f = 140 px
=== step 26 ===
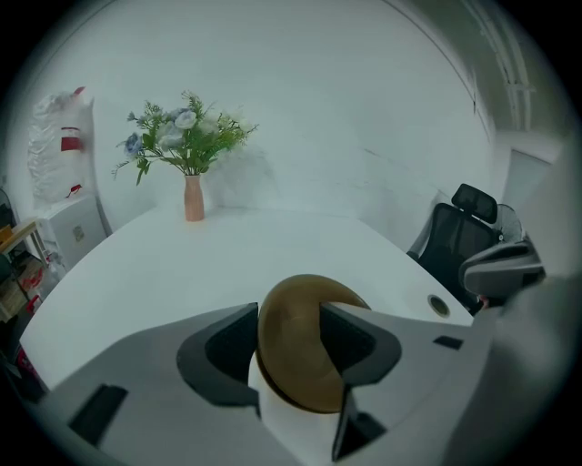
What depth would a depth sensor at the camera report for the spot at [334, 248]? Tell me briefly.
Close to 34.3 cm.
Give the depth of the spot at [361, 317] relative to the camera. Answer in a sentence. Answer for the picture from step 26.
It's about 6.5 cm away.
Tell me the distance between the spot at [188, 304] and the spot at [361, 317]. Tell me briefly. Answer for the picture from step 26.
20.4 cm or so.
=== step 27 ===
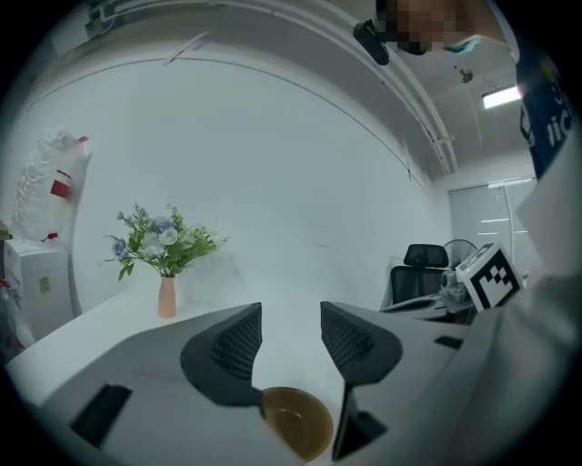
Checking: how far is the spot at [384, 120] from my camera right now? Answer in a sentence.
I'd estimate 119.8 cm.
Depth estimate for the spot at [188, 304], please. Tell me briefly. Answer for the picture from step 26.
About 15.0 cm from the camera.
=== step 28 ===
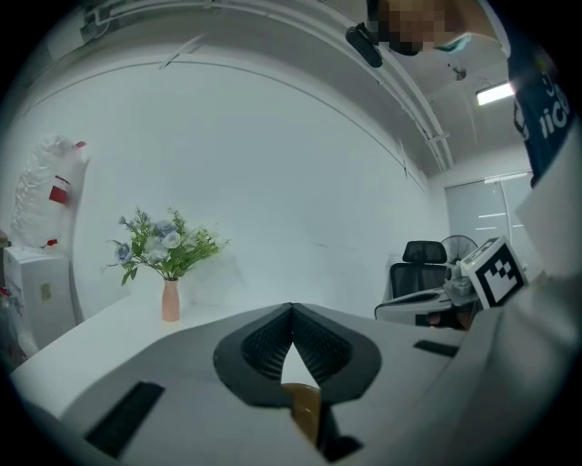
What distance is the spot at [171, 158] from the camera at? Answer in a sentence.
The camera is 43.1 cm from the spot at [171, 158].
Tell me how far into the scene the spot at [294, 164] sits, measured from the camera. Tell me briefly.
Close to 66.9 cm.
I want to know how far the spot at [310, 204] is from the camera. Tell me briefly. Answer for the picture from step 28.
About 69.1 cm.
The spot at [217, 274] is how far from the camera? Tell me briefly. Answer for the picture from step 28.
About 49.7 cm from the camera.
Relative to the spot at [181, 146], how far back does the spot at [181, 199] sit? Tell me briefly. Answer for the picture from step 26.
About 22.8 cm.
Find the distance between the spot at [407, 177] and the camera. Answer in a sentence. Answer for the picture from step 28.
The spot at [407, 177] sits about 133.7 cm away.
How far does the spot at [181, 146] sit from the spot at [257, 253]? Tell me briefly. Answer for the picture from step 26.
Roughly 28.2 cm in a straight line.
